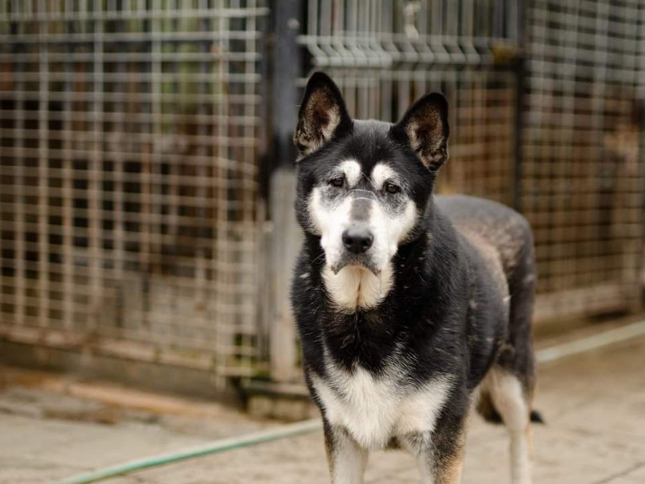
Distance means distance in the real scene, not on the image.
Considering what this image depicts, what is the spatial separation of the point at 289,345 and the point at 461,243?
192 cm

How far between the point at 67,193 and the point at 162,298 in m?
0.89

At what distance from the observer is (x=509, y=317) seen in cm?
413

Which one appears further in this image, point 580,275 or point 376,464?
point 580,275

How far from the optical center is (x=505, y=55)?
660 cm

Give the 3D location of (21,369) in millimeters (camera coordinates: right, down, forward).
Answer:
(-1922, 812, 6365)

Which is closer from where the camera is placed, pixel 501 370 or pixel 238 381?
pixel 501 370

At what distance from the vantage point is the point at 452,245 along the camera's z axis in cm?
352

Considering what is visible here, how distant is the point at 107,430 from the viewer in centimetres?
518

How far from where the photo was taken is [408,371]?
132 inches

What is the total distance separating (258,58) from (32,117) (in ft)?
5.50

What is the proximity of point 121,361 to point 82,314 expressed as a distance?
0.41 meters

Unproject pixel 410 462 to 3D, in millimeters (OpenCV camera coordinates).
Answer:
(416, 1040, 4690)

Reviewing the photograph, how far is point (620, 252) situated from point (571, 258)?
600mm

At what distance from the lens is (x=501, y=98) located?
6.83 metres

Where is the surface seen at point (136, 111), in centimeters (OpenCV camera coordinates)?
(-110, -77, 590)

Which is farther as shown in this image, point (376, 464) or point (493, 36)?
point (493, 36)

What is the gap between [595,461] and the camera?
15.5 feet

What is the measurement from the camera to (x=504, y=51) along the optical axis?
658 cm

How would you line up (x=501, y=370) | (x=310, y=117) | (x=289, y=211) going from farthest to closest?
(x=289, y=211)
(x=501, y=370)
(x=310, y=117)

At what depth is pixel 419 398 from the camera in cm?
334

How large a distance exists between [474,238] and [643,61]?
4301mm

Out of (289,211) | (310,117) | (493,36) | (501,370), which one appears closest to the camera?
(310,117)
